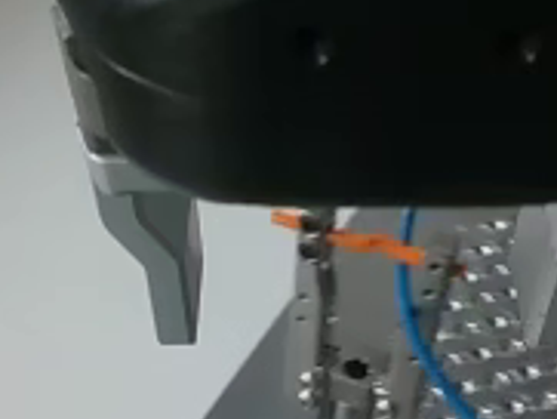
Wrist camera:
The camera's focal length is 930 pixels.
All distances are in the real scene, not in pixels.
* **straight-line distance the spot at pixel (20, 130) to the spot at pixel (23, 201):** 18 cm.
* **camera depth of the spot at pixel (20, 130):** 156 cm.
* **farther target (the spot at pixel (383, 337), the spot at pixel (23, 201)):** The spot at pixel (23, 201).
